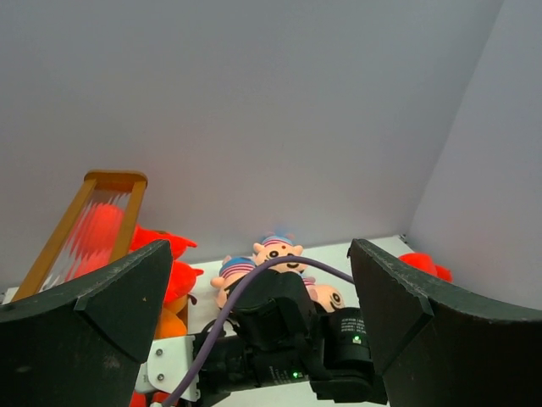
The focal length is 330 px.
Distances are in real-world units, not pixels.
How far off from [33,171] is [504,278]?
1120 millimetres

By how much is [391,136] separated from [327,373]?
2.441 feet

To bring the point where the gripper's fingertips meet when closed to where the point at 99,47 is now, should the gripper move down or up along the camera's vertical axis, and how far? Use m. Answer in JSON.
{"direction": "up", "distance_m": 0.285}

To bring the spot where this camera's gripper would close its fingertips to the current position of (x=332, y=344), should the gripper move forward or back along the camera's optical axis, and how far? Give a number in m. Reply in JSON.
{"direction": "forward", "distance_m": 0.170}

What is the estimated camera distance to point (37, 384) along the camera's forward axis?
0.067 m

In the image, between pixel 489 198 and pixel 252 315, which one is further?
pixel 489 198

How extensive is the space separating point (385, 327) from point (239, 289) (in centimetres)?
22.4

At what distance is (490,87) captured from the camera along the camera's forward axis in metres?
0.858

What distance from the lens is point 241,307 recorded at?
29.6 centimetres

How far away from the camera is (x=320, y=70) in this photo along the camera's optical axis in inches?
28.32

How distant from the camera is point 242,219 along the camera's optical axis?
86.1cm

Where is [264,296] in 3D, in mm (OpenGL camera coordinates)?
(-8, -79, -299)

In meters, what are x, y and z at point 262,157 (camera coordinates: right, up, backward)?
(-0.026, 0.120, -0.783)

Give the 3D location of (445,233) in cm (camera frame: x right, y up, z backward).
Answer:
(53.5, -7.9, -102.7)

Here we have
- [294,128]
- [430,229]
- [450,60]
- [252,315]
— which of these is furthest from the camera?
[430,229]

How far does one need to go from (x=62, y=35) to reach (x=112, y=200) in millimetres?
278

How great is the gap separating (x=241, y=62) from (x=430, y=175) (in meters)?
0.719

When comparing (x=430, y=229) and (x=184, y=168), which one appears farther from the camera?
(x=430, y=229)

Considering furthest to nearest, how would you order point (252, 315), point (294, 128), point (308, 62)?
1. point (294, 128)
2. point (308, 62)
3. point (252, 315)

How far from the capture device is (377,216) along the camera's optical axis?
1062 mm

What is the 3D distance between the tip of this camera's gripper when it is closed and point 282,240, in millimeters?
760

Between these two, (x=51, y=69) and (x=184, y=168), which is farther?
(x=184, y=168)

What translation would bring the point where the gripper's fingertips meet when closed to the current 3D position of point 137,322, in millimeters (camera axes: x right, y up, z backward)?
(-40, -23, 37)

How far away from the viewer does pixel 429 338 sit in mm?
75

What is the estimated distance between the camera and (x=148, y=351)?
123mm

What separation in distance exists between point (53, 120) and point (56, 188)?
0.138m

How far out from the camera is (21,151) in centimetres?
58.8
